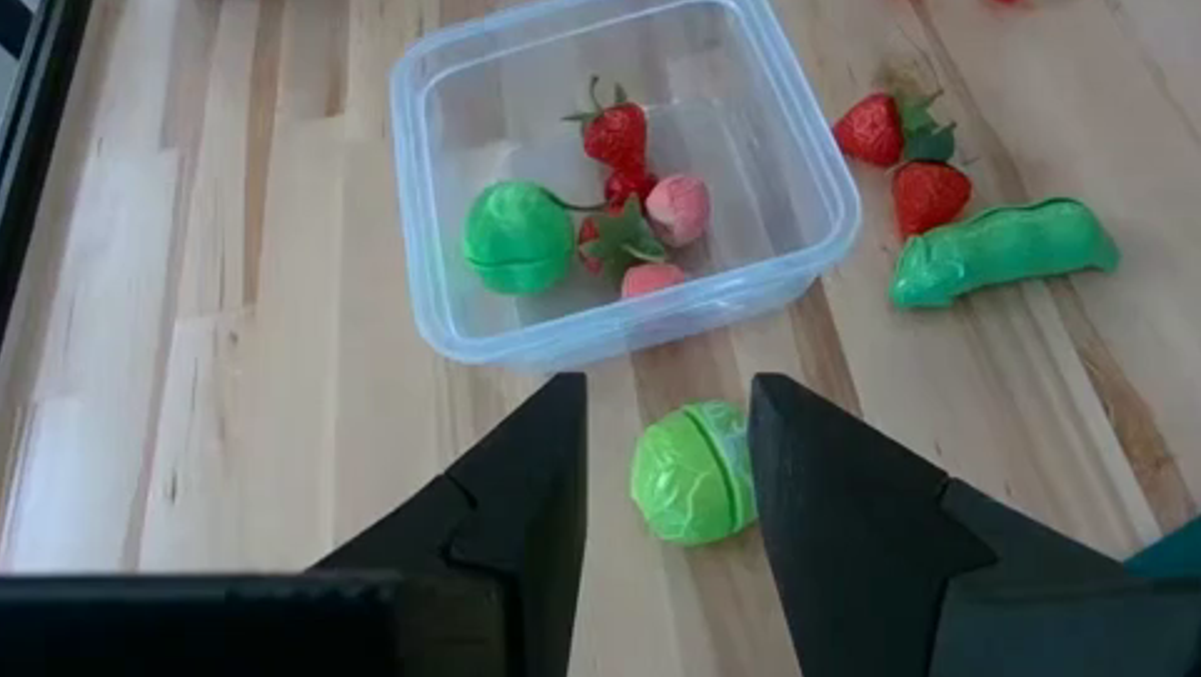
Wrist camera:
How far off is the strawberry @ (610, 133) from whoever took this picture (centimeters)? 37.0 cm.
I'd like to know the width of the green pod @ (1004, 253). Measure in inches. 1.3 in.
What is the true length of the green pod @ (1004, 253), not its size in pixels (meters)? 0.083 m.
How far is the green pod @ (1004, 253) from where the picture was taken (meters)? 0.322 m.
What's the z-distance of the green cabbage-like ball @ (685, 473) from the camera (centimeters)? 29.1 cm.
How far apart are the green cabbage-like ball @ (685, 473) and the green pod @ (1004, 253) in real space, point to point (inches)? 6.2 in.
